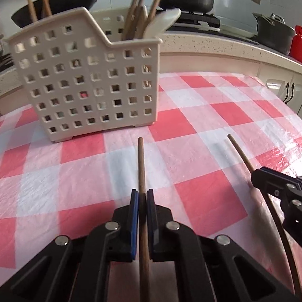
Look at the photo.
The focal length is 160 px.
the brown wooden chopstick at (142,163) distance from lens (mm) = 147
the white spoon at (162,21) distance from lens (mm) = 129
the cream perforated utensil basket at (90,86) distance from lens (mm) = 147
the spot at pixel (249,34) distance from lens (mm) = 519
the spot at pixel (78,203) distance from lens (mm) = 135
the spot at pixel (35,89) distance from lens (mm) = 127
